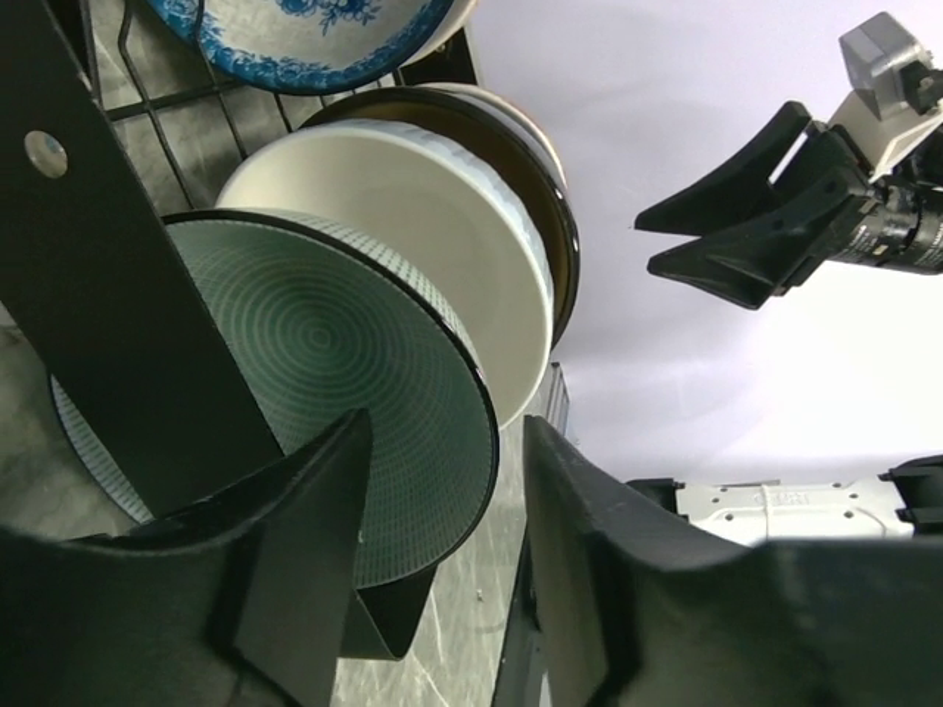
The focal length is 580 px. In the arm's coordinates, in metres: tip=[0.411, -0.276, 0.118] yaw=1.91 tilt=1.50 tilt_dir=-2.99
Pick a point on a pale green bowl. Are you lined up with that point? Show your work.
Pale green bowl: at (332, 324)
Spot straight below the gripper: (446, 425)
Offset right in the image ≈ -0.023 m
Offset up in the image ≈ 0.023 m
Image right, in the arm's axes = (cos(yaw), sin(yaw)) = (cos(1.91), sin(1.91)) = (-0.333, 0.943)
Image up, in the arm's axes = (-sin(yaw), cos(yaw)) = (-0.943, -0.333)
Move = offset right × image right + offset up × image up = -0.023 × (-0.333, 0.943) + 0.023 × (-0.943, -0.333) = (-0.014, -0.029) m
New position = tip + move = (0.411, -0.276) + (-0.014, -0.029) = (0.397, -0.305) m
Distance to move = √((-0.014)² + (-0.029)²) = 0.032 m
Lined up (within 0.02 m)? 0.032 ≥ 0.02, so no
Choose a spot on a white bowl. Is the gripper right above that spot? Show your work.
White bowl: at (391, 180)
Spot straight below the gripper: (446, 425)
Offset right in the image ≈ -0.024 m
Offset up in the image ≈ 0.067 m
Image right, in the arm's axes = (cos(yaw), sin(yaw)) = (cos(1.91), sin(1.91)) = (-0.333, 0.943)
Image up, in the arm's axes = (-sin(yaw), cos(yaw)) = (-0.943, -0.333)
Move = offset right × image right + offset up × image up = -0.024 × (-0.333, 0.943) + 0.067 × (-0.943, -0.333) = (-0.055, -0.045) m
New position = tip + move = (0.411, -0.276) + (-0.055, -0.045) = (0.356, -0.321) m
Distance to move = √((-0.055)² + (-0.045)²) = 0.071 m
Lined up (within 0.02 m)? 0.071 ≥ 0.02, so no
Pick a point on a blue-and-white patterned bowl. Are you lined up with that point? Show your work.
Blue-and-white patterned bowl: at (302, 47)
Spot straight below the gripper: (446, 425)
Offset right in the image ≈ -0.028 m
Offset up in the image ≈ 0.147 m
Image right, in the arm's axes = (cos(yaw), sin(yaw)) = (cos(1.91), sin(1.91)) = (-0.333, 0.943)
Image up, in the arm's axes = (-sin(yaw), cos(yaw)) = (-0.943, -0.333)
Move = offset right × image right + offset up × image up = -0.028 × (-0.333, 0.943) + 0.147 × (-0.943, -0.333) = (-0.129, -0.075) m
New position = tip + move = (0.411, -0.276) + (-0.129, -0.075) = (0.282, -0.351) m
Distance to move = √((-0.129)² + (-0.075)²) = 0.149 m
Lined up (within 0.02 m)? 0.149 ≥ 0.02, so no
